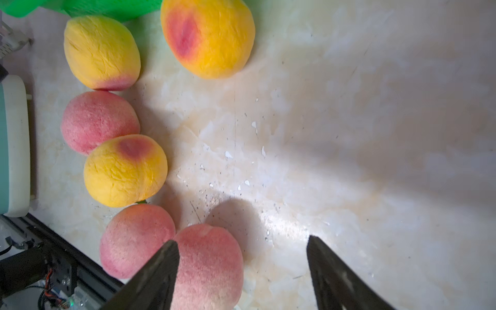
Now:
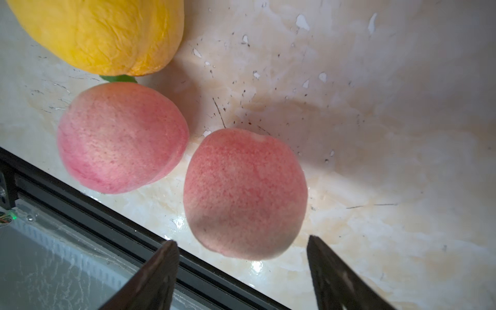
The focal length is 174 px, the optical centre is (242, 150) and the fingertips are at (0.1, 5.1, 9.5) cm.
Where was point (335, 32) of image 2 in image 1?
[246, 158]
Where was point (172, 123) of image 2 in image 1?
[160, 227]
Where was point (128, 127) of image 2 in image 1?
[132, 235]
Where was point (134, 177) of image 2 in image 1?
[135, 266]
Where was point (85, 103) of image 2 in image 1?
[114, 224]
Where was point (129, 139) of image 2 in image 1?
[133, 243]
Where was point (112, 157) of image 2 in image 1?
[123, 255]
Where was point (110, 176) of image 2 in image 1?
[122, 267]
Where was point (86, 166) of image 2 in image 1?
[110, 262]
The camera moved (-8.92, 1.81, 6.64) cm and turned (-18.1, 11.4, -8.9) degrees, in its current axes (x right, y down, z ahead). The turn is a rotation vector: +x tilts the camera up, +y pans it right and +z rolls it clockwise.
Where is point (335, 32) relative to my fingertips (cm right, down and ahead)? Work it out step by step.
Match in image 1: (246, 158)
Lens distortion: small
Corrected for the turn = (246, 158) rotated by (18.1, -11.4, 8.9) degrees = (214, 99)
Parallax in x = 214 - 335 = -121 px
Pixels from centre = 214 - 242 = -28 px
Depth = (focal length · move right - pixels from centre · move ahead) / parallax = (174 · (-8.92) - (-28) · 6.64) / (-121) = (-1552.08 - (-185.92)) / (-121) = -1366.16 / (-121) = 11.3 cm
Right of the camera ≈ 6.1 cm
Down from the camera ≈ -7.2 cm
Offset = (right, down, depth) - fingertips = (6.1, -7.2, 11.3) - (0.1, 5.1, 9.5) = (6.0, -12.3, 1.8) cm
Is that point where the fingertips would close? no
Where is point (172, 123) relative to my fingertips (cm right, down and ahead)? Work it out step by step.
Match in image 1: (160, 227)
Lens distortion: small
Corrected for the turn = (160, 227) rotated by (18.1, -11.4, 8.9) degrees = (114, 157)
Parallax in x = 114 - 172 = -58 px
Pixels from centre = 114 - 242 = -128 px
Depth = (focal length · move right - pixels from centre · move ahead) / parallax = (174 · (-8.92) - (-128) · 6.64) / (-58) = (-1552.08 - (-849.92)) / (-58) = -702.16 / (-58) = 12.1 cm
Right of the camera ≈ -4.8 cm
Down from the camera ≈ -1.7 cm
Offset = (right, down, depth) - fingertips = (-4.8, -1.7, 12.1) - (0.1, 5.1, 9.5) = (-4.9, -6.8, 2.6) cm
Is that point where the fingertips would close? no
